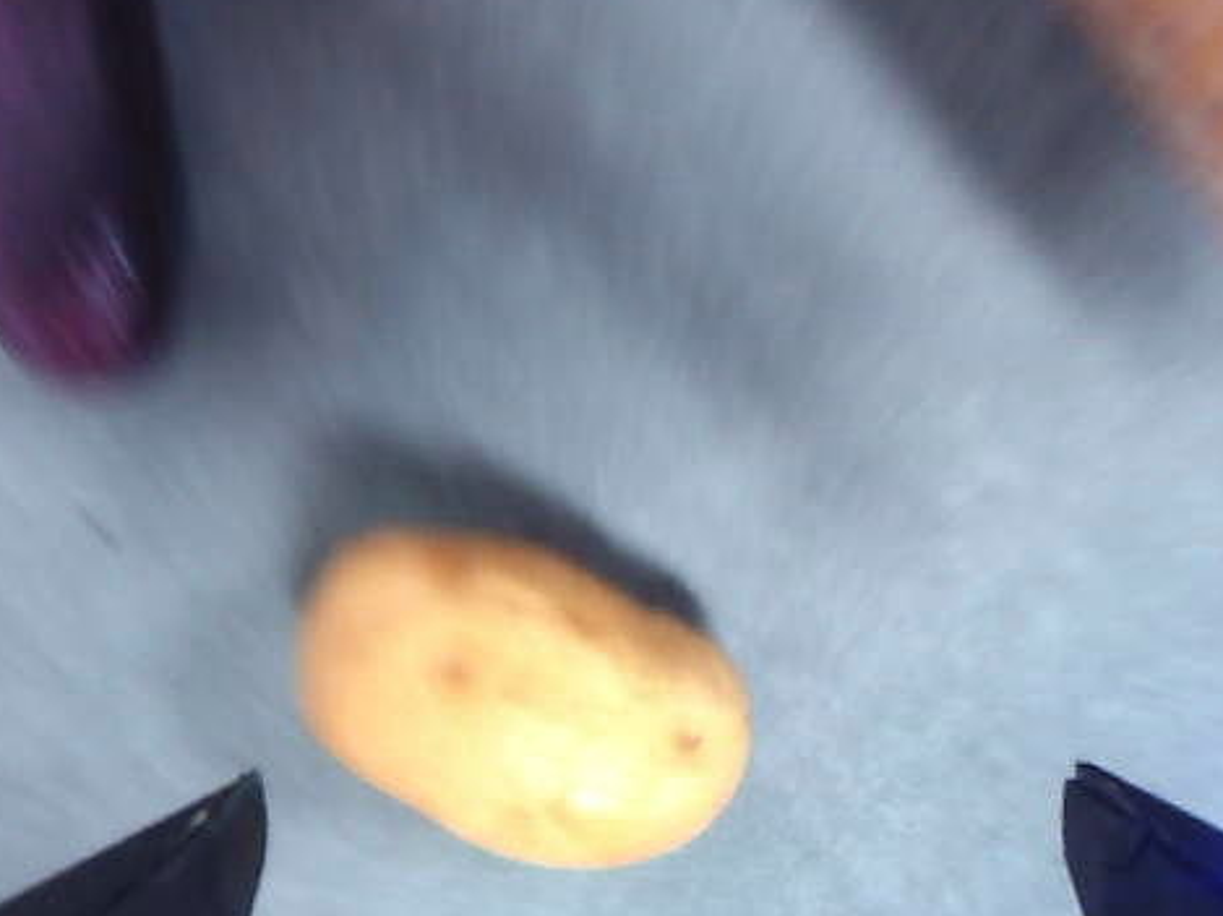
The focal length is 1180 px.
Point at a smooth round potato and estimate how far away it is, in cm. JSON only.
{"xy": [522, 700], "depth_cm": 22.0}
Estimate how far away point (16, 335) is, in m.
0.238
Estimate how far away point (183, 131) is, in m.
0.269
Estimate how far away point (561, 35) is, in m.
0.270
